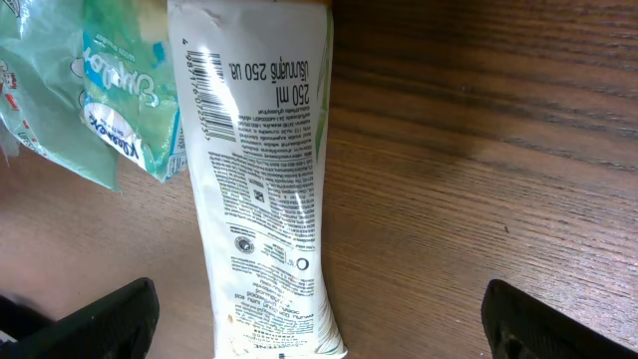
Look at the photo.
- Suppose the right side of the image were blacked out. Would the barcode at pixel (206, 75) be hidden?
= no
- For someone standing behind the camera and looking the same way, is the barcode to their right or left?
= left
